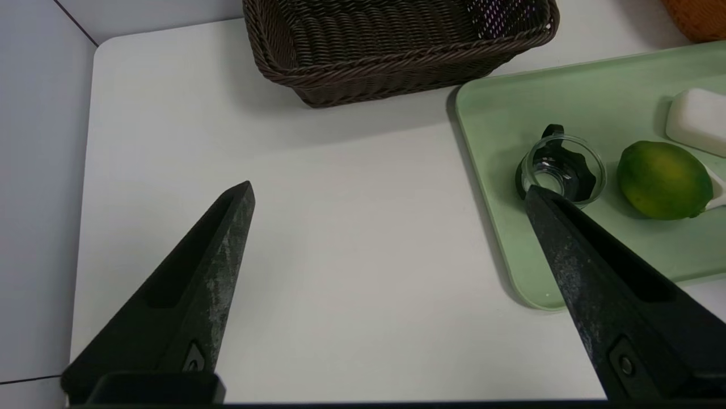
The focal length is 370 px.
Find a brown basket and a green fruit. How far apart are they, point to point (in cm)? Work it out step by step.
Brown basket: at (349, 50), depth ≈ 44.7 cm
Green fruit: at (664, 180), depth ≈ 33.4 cm
Offset across the image ≈ 34.0 cm
Depth offset = 44.7 - 33.4 = 11.3 cm
Total distance = sqrt(offset across the image^2 + depth offset^2) = sqrt(34.0^2 + 11.3^2) = 35.8 cm
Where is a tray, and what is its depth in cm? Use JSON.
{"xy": [606, 97], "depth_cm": 43.3}
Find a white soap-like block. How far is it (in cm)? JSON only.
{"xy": [696, 115], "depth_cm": 39.3}
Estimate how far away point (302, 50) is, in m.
0.446
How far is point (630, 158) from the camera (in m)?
0.359
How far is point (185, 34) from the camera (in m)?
0.480
